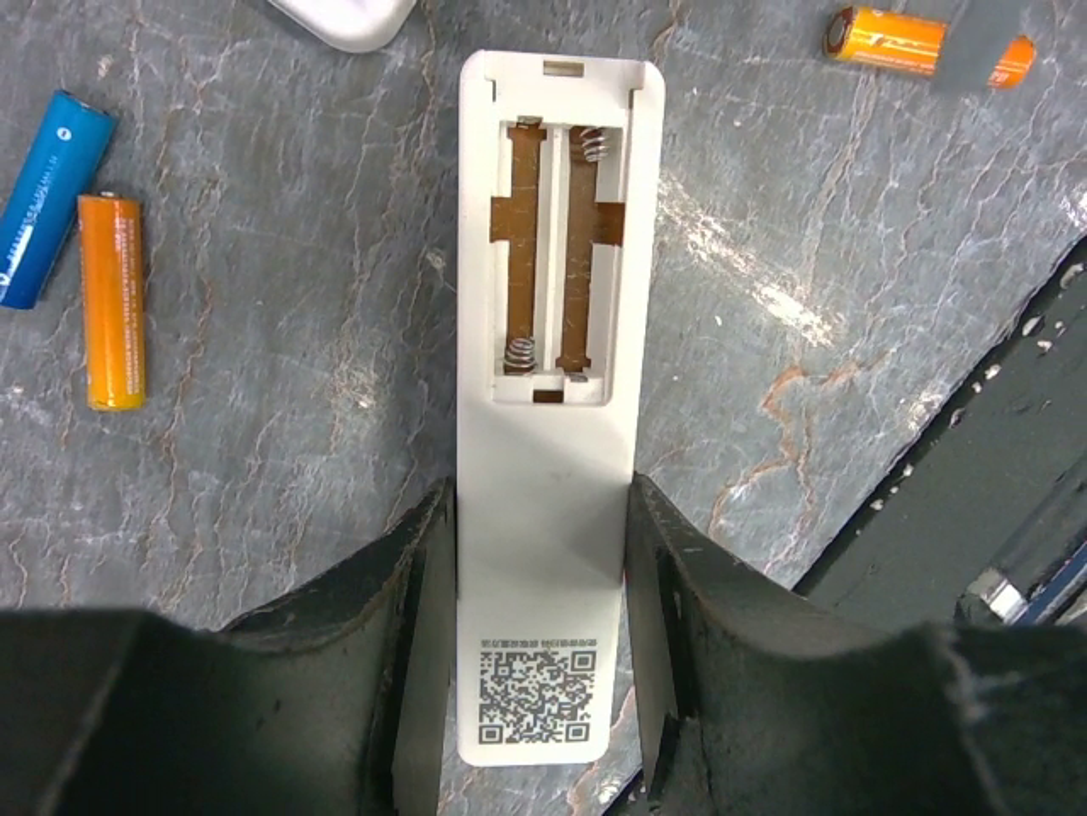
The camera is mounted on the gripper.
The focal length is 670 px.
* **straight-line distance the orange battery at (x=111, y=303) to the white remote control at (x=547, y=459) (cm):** 9.2
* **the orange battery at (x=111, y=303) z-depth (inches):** 5.2
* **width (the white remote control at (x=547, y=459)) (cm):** 3.4
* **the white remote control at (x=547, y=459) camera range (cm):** 13.0
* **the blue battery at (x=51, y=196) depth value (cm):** 12.5
